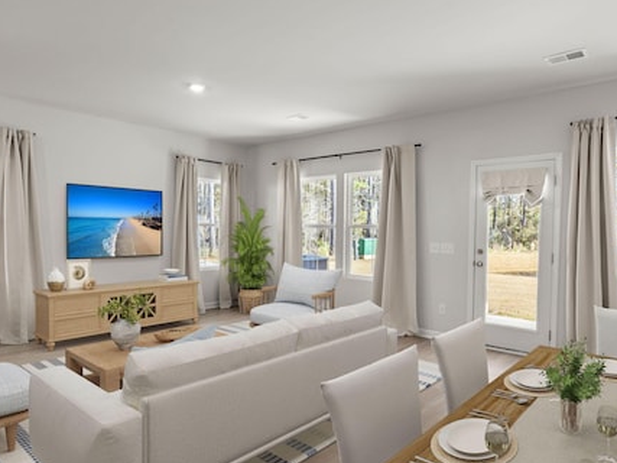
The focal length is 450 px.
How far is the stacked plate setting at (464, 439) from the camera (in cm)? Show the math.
Endpoints: (436, 437), (485, 437)
Actual size ≈ 15.8 cm
Apparent size = 485 - 436 = 49 px
Depth = focal length × actual size / apparent size = 450 × 15.8 / 49 = 145.1 cm
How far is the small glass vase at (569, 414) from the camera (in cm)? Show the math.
Endpoints: (570, 400), (570, 434)
Actual size ≈ 11.5 cm
Apparent size = 434 - 400 = 34 px
Depth = focal length × actual size / apparent size = 450 × 11.5 / 34 = 152.2 cm
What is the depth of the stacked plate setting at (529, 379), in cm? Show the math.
Endpoints: (508, 379), (549, 379)
Actual size ≈ 17.9 cm
Apparent size = 549 - 508 = 41 px
Depth = focal length × actual size / apparent size = 450 × 17.9 / 41 = 196.5 cm
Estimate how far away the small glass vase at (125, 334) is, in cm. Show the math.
Endpoints: (110, 333), (140, 333)
Actual size ≈ 23.5 cm
Apparent size = 140 - 110 = 30 px
Depth = focal length × actual size / apparent size = 450 × 23.5 / 30 = 352.5 cm
